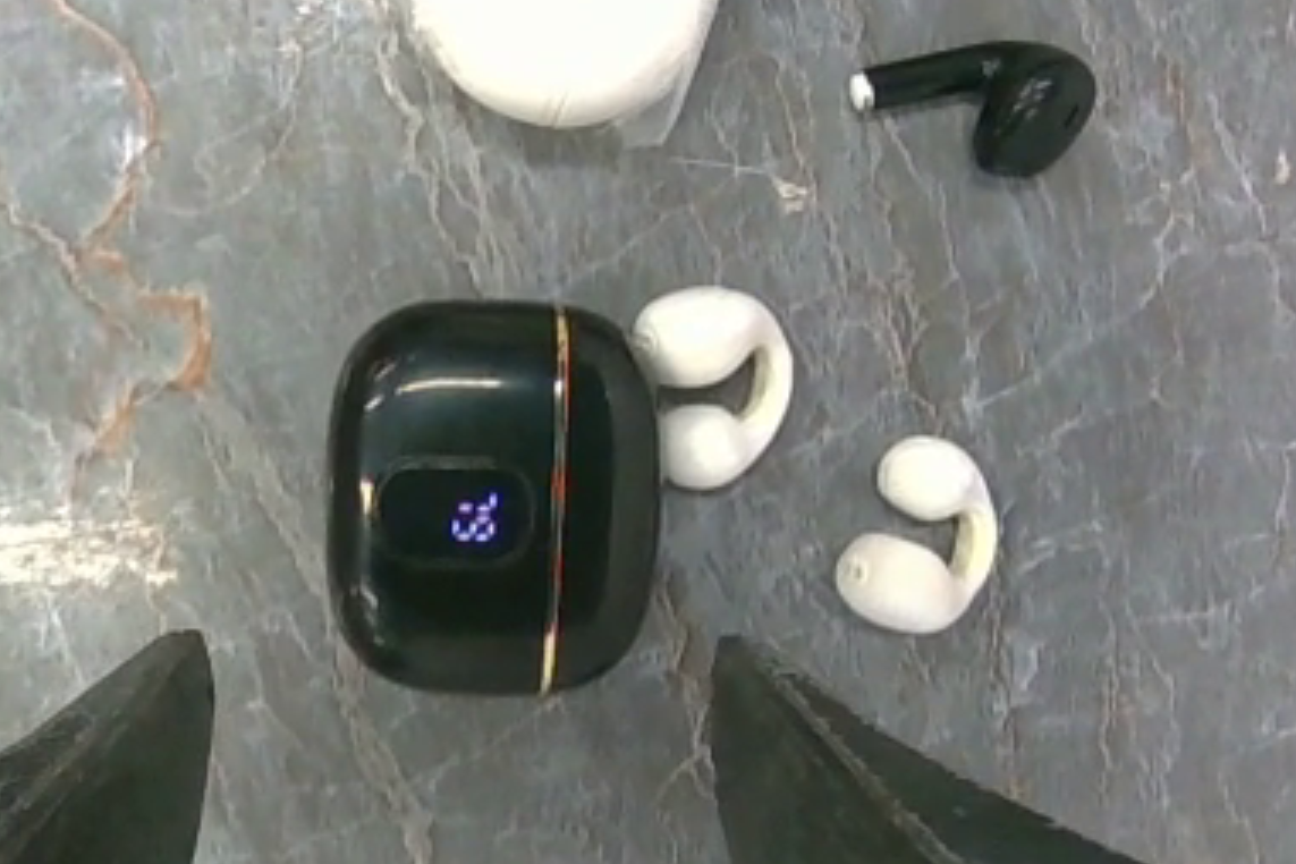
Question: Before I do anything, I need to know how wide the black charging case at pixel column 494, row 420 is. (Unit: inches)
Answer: About 1.7 inches

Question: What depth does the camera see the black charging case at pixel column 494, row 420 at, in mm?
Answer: About 168 millimetres

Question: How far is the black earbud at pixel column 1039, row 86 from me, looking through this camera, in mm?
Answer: About 178 millimetres

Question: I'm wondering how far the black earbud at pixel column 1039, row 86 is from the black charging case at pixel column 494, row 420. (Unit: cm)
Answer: About 8.7 centimetres

